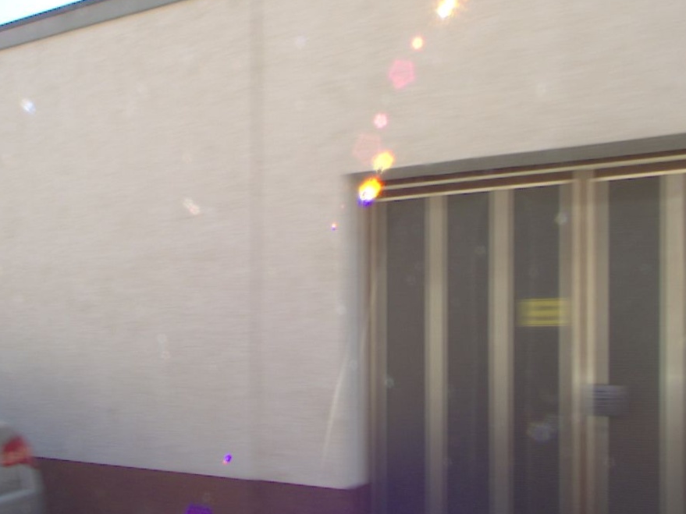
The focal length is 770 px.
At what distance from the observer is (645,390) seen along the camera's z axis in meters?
4.20

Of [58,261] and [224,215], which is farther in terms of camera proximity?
[58,261]

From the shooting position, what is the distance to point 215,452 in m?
4.98

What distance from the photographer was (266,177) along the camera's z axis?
5.05 meters

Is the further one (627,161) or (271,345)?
(271,345)

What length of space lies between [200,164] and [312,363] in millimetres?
1556

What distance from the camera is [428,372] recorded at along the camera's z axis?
4.74 meters

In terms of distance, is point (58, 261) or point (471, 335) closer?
point (471, 335)

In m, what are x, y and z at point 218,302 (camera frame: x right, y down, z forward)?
(-0.84, 0.29, 5.09)

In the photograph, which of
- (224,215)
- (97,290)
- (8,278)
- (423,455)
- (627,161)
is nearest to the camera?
(627,161)

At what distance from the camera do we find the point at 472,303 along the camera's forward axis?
462cm

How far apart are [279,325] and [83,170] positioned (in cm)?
204

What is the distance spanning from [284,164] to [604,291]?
6.76ft

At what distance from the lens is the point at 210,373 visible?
5.07 metres

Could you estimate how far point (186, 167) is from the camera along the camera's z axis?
17.3ft

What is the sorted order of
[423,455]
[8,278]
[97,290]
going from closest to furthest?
1. [423,455]
2. [97,290]
3. [8,278]

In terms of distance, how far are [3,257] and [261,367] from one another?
259 cm

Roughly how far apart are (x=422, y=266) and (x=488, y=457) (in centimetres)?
118

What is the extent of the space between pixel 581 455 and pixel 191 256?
9.05 feet

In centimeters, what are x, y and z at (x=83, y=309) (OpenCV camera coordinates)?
(-196, 37, 562)

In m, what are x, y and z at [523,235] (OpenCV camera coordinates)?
(1.02, -0.11, 4.53)

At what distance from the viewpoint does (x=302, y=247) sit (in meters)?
4.89

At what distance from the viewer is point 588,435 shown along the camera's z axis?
429 centimetres
